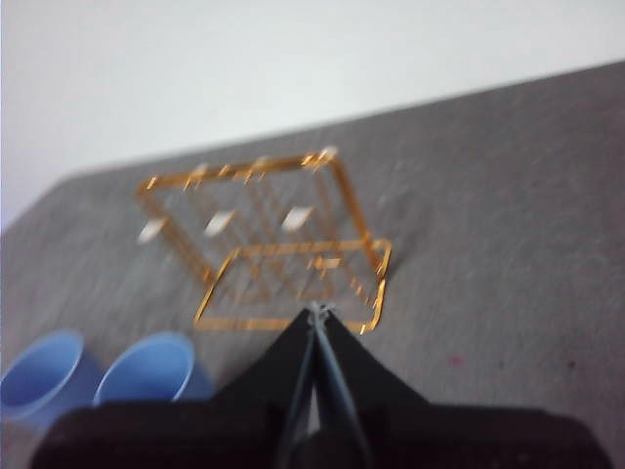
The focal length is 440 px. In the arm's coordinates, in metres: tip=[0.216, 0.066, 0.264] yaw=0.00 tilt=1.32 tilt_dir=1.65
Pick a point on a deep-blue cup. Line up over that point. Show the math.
Deep-blue cup: pixel (44, 380)
Spot straight below the gripper: below the image
Offset right in the image ≈ -0.335 m
Offset up in the image ≈ 0.170 m
Image right, in the arm's axes = (cos(yaw), sin(yaw)) = (cos(0.00), sin(0.00)) = (1.000, 0.000)
Image up, in the arm's axes = (-sin(yaw), cos(yaw)) = (0.000, 1.000)
Move = offset right * image right + offset up * image up = -0.335 * (1.000, 0.000) + 0.170 * (0.000, 1.000) = (-0.335, 0.170) m
Target = tip + move = (0.216, 0.066) + (-0.335, 0.170) = (-0.119, 0.236) m
Distance to move = sqrt((-0.335)^2 + 0.170^2) = 0.376 m
Already lined up (within 0.02 m)? 0.376 >= 0.02, so no
